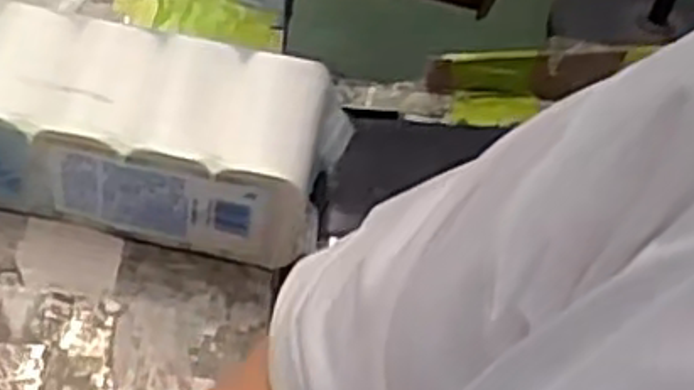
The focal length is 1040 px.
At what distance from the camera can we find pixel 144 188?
70.2 centimetres

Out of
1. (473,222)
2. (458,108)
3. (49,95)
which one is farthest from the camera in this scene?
(458,108)

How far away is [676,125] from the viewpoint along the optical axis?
27.0cm

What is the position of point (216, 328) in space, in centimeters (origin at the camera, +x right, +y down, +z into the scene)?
(-8.8, 9.1, 70.8)

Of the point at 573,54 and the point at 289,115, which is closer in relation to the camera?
the point at 289,115

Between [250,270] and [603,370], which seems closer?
[603,370]

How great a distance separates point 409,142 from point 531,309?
22.68 inches

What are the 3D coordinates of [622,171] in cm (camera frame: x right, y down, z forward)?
(6.9, -0.6, 28.2)

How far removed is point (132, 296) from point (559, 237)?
0.469 m

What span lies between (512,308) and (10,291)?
0.478 m

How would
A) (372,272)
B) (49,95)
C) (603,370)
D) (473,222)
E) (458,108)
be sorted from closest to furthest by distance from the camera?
(603,370), (473,222), (372,272), (49,95), (458,108)

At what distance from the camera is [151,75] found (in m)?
0.742

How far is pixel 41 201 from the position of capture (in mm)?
733

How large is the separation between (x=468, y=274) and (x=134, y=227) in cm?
43.9

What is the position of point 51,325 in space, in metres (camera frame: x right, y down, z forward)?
(-0.197, 0.088, 0.683)

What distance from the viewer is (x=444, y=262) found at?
1.152 ft

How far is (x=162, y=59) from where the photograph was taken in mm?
748

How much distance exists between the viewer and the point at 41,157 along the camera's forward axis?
70.2 cm

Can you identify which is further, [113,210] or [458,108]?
[458,108]

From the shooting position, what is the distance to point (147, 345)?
689 mm

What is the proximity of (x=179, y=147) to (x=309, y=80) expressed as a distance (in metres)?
0.133

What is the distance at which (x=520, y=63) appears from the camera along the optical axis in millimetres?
921

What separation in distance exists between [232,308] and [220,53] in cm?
18.9
